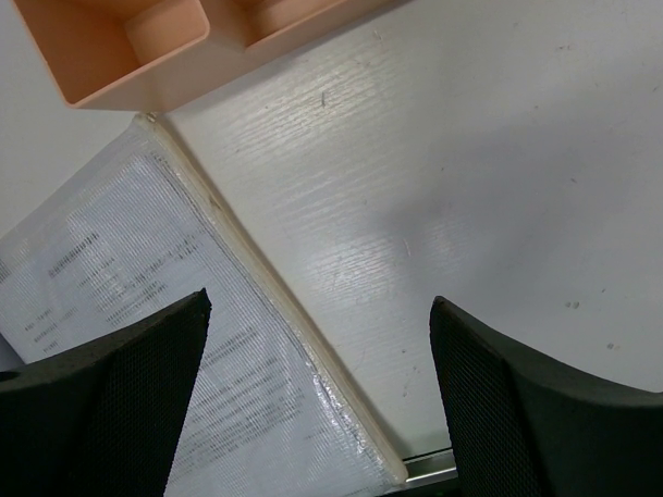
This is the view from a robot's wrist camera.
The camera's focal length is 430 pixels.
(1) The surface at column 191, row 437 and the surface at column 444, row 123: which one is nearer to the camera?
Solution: surface at column 444, row 123
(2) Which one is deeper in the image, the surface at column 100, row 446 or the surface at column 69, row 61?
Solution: surface at column 69, row 61
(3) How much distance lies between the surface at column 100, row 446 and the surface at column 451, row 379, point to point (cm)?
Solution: 8.7
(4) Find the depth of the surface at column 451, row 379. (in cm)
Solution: 11.9
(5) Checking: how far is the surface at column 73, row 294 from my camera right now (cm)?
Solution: 33.6
